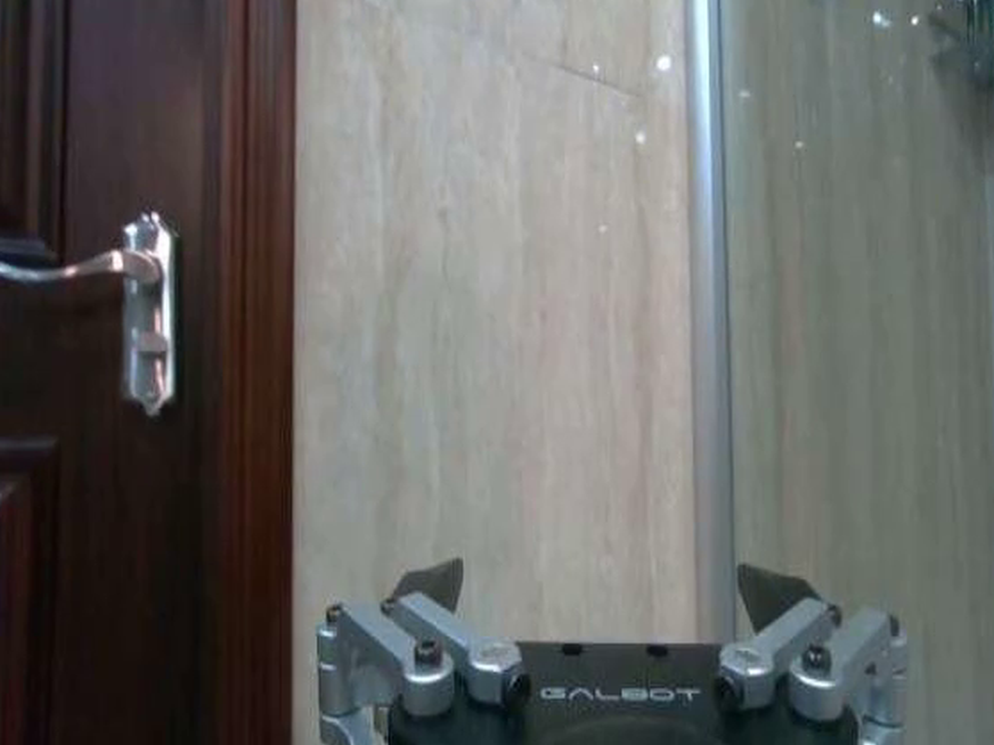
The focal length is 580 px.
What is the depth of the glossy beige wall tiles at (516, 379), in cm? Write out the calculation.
Actual span ≈ 49.5 cm
Opposite edges: (294, 379), (690, 379)
Span in the image = 690 - 294 = 396 px
Depth = focal length · actual span / span in the image = 580 · 49.5 / 396 = 72.5 cm
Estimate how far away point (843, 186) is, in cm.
69.8
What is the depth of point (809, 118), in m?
0.716
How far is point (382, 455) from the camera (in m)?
0.603
